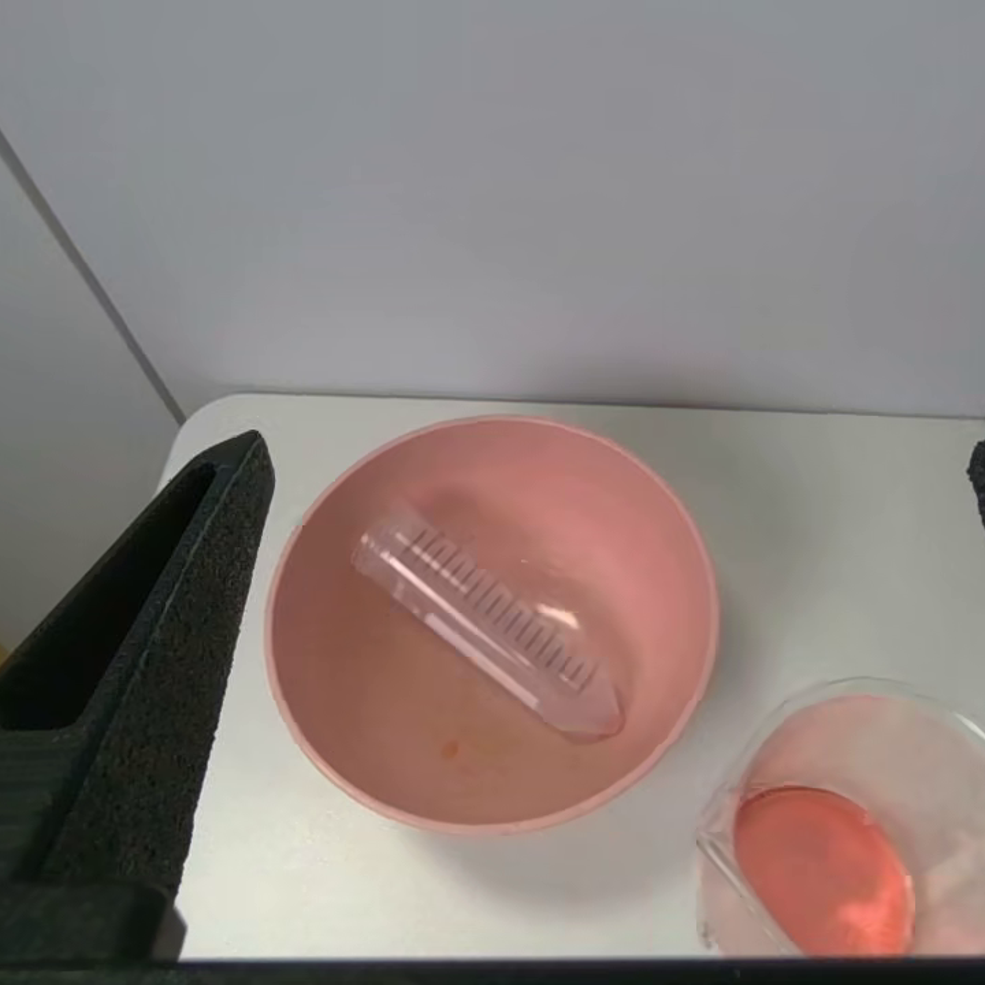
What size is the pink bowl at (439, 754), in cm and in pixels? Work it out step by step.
Physical size ≈ 14.9 cm
Edge pixels: (268, 625), (717, 625)
Size in pixels = 717 − 268 = 449 px
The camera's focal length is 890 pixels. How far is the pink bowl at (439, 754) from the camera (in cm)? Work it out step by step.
Depth = focal length × physical size / size in pixels = 890 × 14.9 / 449 = 29.5 cm
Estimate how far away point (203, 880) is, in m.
0.327
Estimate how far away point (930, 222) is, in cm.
32.0
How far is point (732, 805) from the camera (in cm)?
31.1
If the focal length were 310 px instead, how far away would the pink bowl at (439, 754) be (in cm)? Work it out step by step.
Depth = focal length × physical size / size in pixels = 310 × 14.9 / 449 = 10.3 cm
